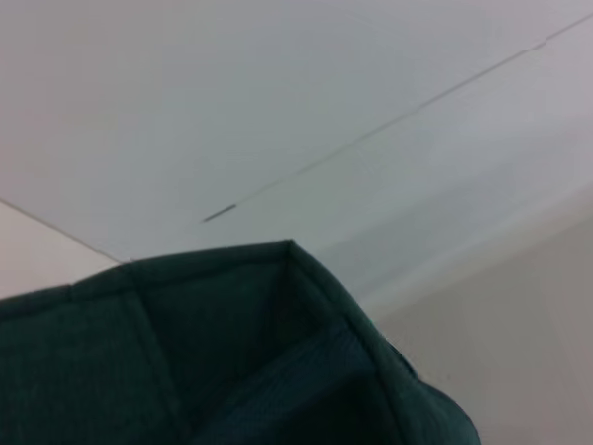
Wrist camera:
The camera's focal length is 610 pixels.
**Question:** Camera distance of the surface at (139, 156)? Report lengths in millimetres.
**Answer:** Estimated at 507 mm.

**Question:** distance from camera to the surface at (75, 53)? Report lengths in millimetres.
**Answer:** The depth is 386 mm.

**Question:** distance from the surface at (501, 247) to the surface at (356, 37)? Report lengths in millimetres.
**Answer:** The distance is about 1005 mm.

**Question:** Can you tell how far the surface at (527, 293) is from the camera? Report lengths in millimetres.
**Answer:** 1503 mm, roughly.

**Question:** Determine whether the surface at (298, 11) is positioned at a distance of less than 700 mm from the camera. Write 1 for yes and 0 for no.
**Answer:** 1

